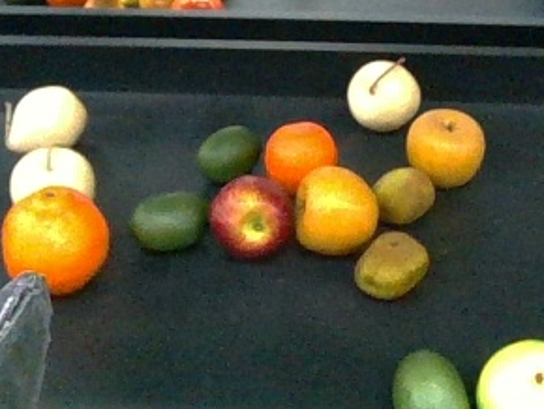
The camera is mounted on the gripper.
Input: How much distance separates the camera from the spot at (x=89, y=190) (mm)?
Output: That's 754 millimetres.
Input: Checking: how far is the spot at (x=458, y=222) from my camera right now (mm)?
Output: I'd estimate 765 millimetres.
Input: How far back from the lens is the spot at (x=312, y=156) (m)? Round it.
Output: Roughly 0.77 metres.
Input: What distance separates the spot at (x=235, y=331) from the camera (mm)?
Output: It's 656 millimetres away.
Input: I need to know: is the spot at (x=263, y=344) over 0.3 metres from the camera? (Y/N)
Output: Y.
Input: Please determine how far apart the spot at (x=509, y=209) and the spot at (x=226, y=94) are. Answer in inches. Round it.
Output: Around 16 inches, point to point.
